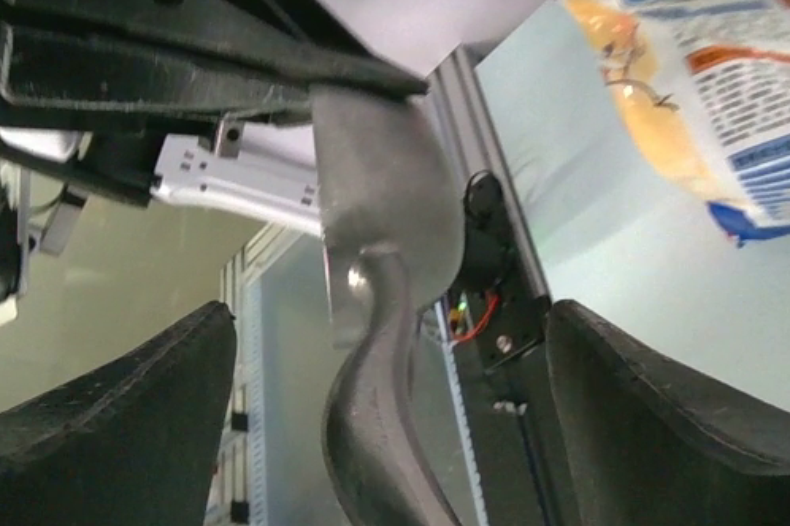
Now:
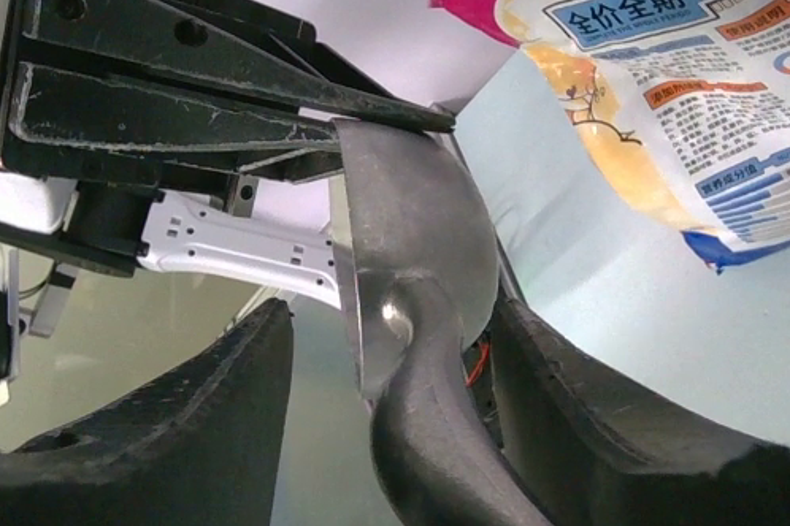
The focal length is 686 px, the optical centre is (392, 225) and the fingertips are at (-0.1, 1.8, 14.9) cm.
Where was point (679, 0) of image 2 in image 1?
out of view
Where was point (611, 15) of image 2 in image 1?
out of view
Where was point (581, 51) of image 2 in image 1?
[624, 7]
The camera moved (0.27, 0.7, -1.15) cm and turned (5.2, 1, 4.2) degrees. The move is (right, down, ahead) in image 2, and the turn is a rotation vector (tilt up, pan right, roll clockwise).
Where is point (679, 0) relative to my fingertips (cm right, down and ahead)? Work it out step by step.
Match in image 1: out of view, so can't triangulate
Depth ≈ 29.9 cm
Right of the camera = (x - centre x) · depth / focal length = (679 - 392) · 29.9 / 686 = 12.5 cm
Down from the camera = (y - centre y) · depth / focal length = (0 - 225) · 29.9 / 686 = -9.8 cm
From the fingertips = (right, down, depth) - fingertips = (12.5, -9.8, 29.9) - (-0.1, 1.8, 14.9) = (12.6, -11.6, 15.0) cm
If I closed now, would that point be between the fingertips? no
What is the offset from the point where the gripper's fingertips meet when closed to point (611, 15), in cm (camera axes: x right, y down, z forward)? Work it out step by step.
Match in image 1: out of view, so can't triangulate
Depth ≈ 33.0 cm
Right of the camera = (x - centre x) · depth / focal length = (611 - 392) · 33.0 / 686 = 10.5 cm
Down from the camera = (y - centre y) · depth / focal length = (15 - 225) · 33.0 / 686 = -10.1 cm
From the fingertips = (right, down, depth) - fingertips = (10.5, -10.1, 33.0) - (-0.1, 1.8, 14.9) = (10.6, -11.9, 18.1) cm
If I closed now, would that point be between the fingertips? no
